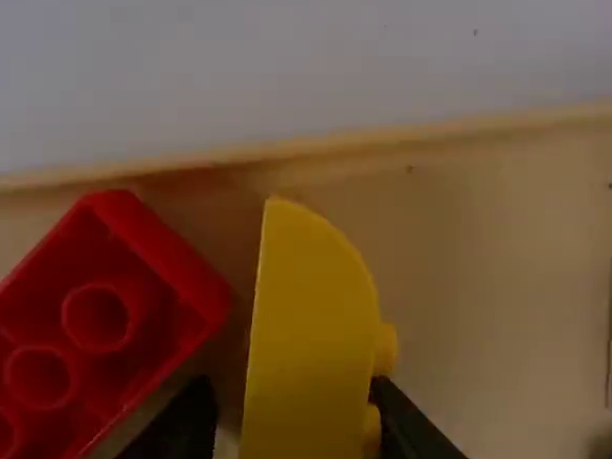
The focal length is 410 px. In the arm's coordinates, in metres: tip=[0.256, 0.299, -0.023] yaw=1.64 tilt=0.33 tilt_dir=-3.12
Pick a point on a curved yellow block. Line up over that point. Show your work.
Curved yellow block: at (308, 357)
Going straight down, the gripper lands at: (288, 392)
Offset right in the picture ≈ 0.002 m
Offset up in the picture ≈ 0.018 m
Picture right, in the arm's axes = (cos(yaw), sin(yaw)) = (cos(1.64), sin(1.64)) = (-0.069, 0.998)
Picture up, in the arm's axes = (-sin(yaw), cos(yaw)) = (-0.998, -0.069)
Move = offset right × picture right + offset up × picture up = 0.002 × (-0.069, 0.998) + 0.018 × (-0.998, -0.069) = (-0.018, 0.001) m
Goal = tip + move = (0.256, 0.299) + (-0.018, 0.001) = (0.238, 0.300) m
Distance to move = √((-0.018)² + 0.001²) = 0.018 m
Lined up to begin with (within 0.02 m)? 0.018 < 0.02, so yes
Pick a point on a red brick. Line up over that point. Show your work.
Red brick: at (90, 335)
Going straight down, the gripper lands at: (288, 392)
Offset right in the picture ≈ -0.037 m
Offset up in the picture ≈ 0.020 m
Picture right, in the arm's axes = (cos(yaw), sin(yaw)) = (cos(1.64), sin(1.64)) = (-0.069, 0.998)
Picture up, in the arm's axes = (-sin(yaw), cos(yaw)) = (-0.998, -0.069)
Move = offset right × picture right + offset up × picture up = -0.037 × (-0.069, 0.998) + 0.020 × (-0.998, -0.069) = (-0.017, -0.038) m
Goal = tip + move = (0.256, 0.299) + (-0.017, -0.038) = (0.239, 0.261) m
Distance to move = √((-0.017)² + (-0.038)²) = 0.042 m
Lined up to begin with (within 0.02 m)? 0.042 ≥ 0.02, so no
